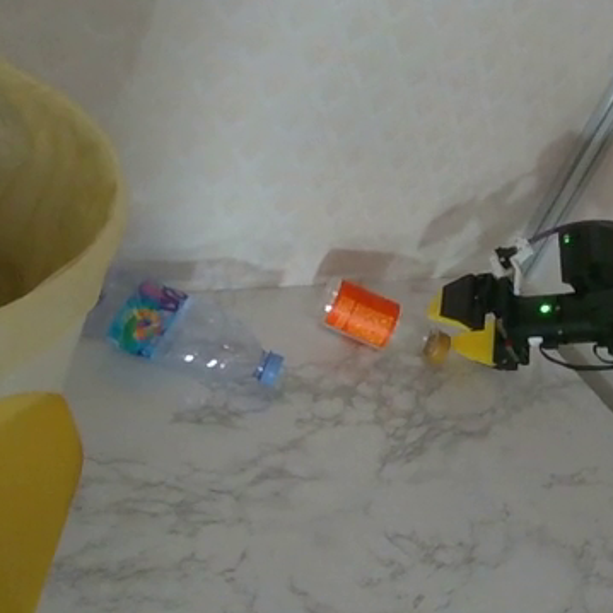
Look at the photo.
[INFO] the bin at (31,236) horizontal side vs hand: left
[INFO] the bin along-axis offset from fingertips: 26.2 centimetres
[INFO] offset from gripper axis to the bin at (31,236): left: 22.6 centimetres / down: 12.5 centimetres
